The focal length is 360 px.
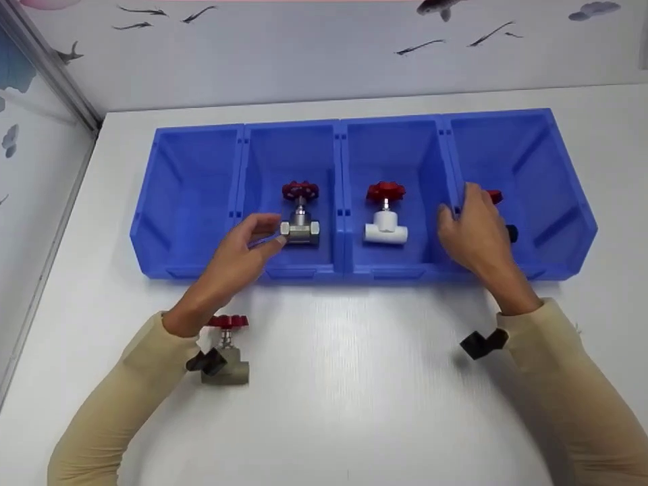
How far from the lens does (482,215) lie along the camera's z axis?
0.47 meters

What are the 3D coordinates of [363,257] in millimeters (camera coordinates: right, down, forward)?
(62, 23, 587)

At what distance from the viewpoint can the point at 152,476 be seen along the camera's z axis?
0.44 meters

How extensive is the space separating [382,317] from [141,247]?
1.216 ft

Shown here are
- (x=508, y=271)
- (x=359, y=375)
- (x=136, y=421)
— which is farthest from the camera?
(x=359, y=375)

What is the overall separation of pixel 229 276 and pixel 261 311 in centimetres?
17.7

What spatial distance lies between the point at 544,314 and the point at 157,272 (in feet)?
1.65

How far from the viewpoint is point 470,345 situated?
46.8 centimetres

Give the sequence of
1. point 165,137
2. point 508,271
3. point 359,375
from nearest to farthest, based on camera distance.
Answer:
1. point 508,271
2. point 359,375
3. point 165,137

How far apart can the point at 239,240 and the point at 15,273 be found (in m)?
0.48

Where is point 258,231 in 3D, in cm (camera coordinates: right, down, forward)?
(-9.1, -1.5, 49.1)

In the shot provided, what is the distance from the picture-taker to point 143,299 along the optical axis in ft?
1.81

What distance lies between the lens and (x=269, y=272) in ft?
1.75

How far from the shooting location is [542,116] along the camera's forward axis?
0.57 m

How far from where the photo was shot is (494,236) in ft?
1.48

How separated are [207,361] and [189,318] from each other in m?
0.07

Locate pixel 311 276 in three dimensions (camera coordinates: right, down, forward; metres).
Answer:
(-0.020, 0.050, 0.532)

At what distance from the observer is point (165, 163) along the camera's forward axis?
57.5cm

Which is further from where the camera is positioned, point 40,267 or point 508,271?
point 40,267

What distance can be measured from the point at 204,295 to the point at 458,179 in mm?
373

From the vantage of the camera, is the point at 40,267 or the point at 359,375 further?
the point at 40,267

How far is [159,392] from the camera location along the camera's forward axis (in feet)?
1.22
